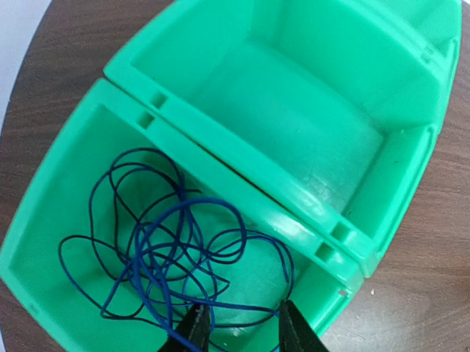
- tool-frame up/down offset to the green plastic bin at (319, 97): 75 millimeters up
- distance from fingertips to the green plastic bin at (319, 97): 157 millimeters
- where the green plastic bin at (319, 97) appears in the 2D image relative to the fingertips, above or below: above
